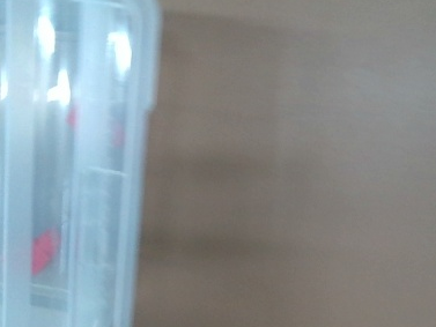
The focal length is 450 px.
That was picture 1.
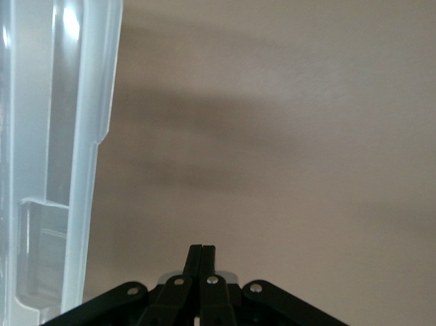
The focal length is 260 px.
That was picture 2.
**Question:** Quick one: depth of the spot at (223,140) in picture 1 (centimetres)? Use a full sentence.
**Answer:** Relative to the camera, the spot at (223,140) in picture 1 sits at a depth of 53.6 centimeters.

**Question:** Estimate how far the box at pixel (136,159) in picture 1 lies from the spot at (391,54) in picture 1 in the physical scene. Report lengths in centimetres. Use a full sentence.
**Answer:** In the real scene, the spot at (391,54) in picture 1 and the box at pixel (136,159) in picture 1 are separated by 31.4 centimeters, point to point.

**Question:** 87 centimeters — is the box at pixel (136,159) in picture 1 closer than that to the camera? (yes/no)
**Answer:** yes

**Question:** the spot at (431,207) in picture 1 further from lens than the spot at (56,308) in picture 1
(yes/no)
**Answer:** yes

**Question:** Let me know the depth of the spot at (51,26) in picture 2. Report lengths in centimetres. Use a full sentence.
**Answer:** From the lens, the spot at (51,26) in picture 2 is about 16.2 centimeters away.

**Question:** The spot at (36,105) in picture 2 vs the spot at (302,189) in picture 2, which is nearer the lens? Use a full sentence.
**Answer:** Of the spot at (302,189) in picture 2 and the spot at (36,105) in picture 2, the one nearer the lens is the spot at (36,105) in picture 2.

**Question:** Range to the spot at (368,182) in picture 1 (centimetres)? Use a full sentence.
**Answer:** The distance between the camera and the spot at (368,182) in picture 1 comes out to 50.9 centimeters.

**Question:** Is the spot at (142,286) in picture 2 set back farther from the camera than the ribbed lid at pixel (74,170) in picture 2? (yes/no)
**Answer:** no

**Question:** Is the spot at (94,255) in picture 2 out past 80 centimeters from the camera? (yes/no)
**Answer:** no

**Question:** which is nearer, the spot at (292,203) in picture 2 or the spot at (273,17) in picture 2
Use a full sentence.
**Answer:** Of the two, the spot at (292,203) in picture 2 and the spot at (273,17) in picture 2, the one nearest the camera is the spot at (273,17) in picture 2.

